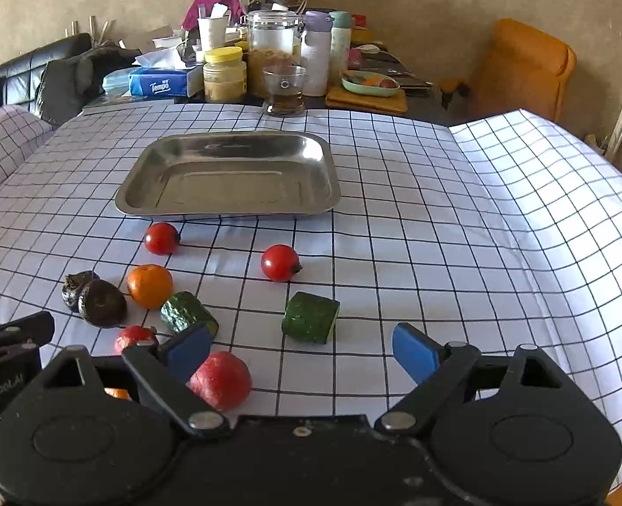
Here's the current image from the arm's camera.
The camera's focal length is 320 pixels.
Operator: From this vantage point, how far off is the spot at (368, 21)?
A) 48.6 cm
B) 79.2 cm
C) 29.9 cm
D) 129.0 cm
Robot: D)
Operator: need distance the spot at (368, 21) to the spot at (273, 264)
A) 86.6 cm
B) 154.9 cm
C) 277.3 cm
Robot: B)
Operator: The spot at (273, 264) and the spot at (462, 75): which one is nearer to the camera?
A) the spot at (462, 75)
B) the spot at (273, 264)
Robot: B)
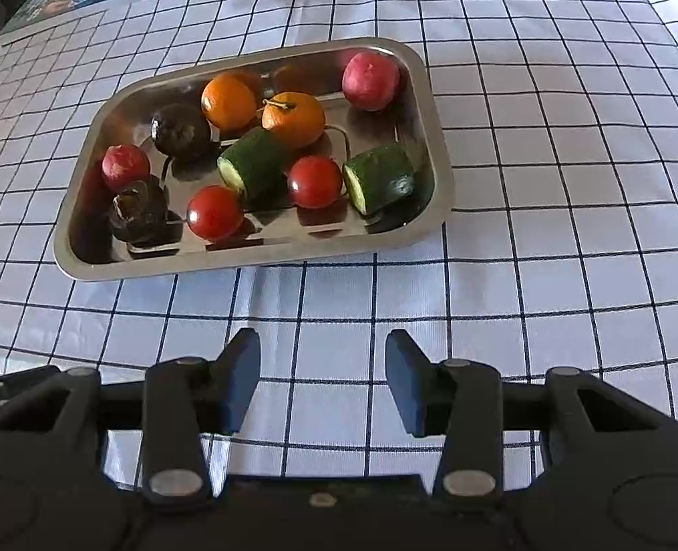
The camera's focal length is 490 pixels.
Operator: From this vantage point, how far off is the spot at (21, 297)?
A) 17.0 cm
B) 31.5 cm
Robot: B)
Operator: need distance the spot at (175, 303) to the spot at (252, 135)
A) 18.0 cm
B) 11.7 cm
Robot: B)
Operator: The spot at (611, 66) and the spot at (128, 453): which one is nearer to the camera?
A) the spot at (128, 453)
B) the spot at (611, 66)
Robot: A)
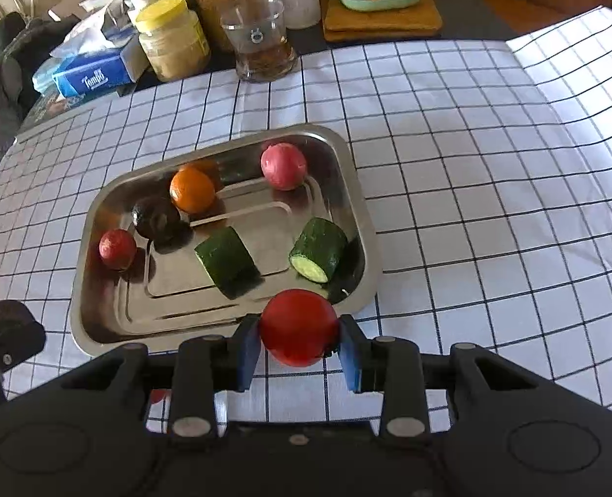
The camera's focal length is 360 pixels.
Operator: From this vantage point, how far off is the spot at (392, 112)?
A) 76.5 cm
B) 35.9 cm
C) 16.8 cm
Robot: B)
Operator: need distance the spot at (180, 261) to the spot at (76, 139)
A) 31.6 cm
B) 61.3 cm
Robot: A)
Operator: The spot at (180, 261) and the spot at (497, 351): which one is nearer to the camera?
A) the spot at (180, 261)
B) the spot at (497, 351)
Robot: B)
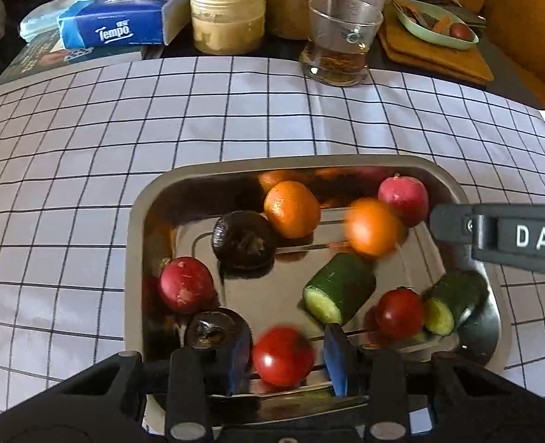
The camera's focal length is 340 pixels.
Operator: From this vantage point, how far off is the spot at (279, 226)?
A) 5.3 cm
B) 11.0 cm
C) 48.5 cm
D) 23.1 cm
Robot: D)
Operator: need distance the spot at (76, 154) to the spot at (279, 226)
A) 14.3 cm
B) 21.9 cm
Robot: B)
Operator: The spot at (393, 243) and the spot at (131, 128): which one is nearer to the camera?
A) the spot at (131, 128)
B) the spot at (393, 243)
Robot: B)
